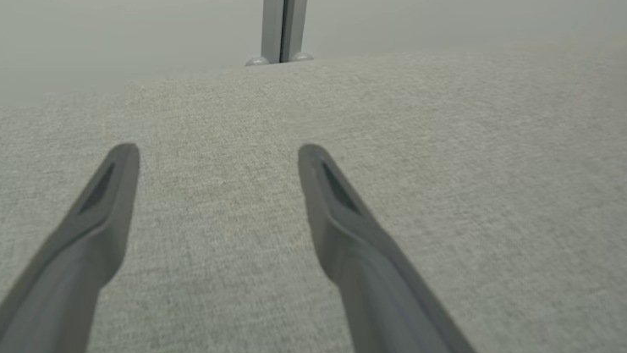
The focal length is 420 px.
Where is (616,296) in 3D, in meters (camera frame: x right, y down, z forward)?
(0.098, 0.039, 0.158)

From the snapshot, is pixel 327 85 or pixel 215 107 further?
pixel 327 85

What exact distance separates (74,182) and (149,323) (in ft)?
0.276

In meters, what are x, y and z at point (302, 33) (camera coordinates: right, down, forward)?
(-0.014, -0.213, 0.607)

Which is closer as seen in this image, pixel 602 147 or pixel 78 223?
pixel 78 223

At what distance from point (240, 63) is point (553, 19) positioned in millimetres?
547

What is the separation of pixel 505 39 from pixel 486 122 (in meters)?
0.589

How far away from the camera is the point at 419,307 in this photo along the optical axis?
7.1cm

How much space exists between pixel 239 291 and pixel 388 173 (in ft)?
0.297

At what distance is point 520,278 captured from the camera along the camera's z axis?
0.159 meters

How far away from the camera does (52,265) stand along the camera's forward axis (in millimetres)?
64

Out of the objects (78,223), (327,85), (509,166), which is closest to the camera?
(78,223)

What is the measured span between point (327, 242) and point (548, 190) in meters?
0.149

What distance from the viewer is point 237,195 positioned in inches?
6.94

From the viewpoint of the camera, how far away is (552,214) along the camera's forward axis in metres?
0.188

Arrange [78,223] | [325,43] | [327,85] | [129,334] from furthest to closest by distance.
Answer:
[325,43] > [327,85] > [129,334] > [78,223]

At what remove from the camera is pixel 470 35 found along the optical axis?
28.28 inches

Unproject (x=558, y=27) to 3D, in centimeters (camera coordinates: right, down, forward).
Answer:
(42.2, -26.1, 77.2)

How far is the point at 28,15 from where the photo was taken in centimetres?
44.4

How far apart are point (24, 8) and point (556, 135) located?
1.808 feet

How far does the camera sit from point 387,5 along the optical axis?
2.057 ft

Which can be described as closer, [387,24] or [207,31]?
[207,31]

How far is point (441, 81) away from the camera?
29.1cm
